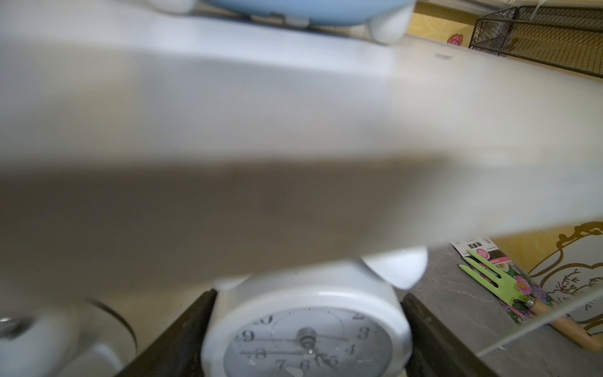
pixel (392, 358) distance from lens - 7 cm
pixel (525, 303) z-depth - 37 cm
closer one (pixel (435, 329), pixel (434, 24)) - pixel (435, 329)
